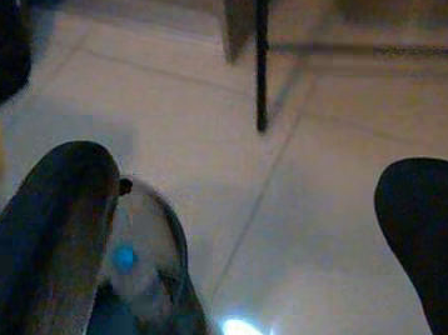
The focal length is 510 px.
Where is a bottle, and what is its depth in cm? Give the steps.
Location: (135, 281)
Edges: (122, 298), (156, 270)
Apparent size = √((156 − 122)² + (298 − 270)²) = 44 px
Real size ≈ 5.7 cm
Depth = focal length × real size ÷ apparent size = 510 × 5.7 ÷ 44 = 66.1 cm
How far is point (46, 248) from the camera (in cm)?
6.4
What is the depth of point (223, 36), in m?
1.021
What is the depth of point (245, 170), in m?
0.918
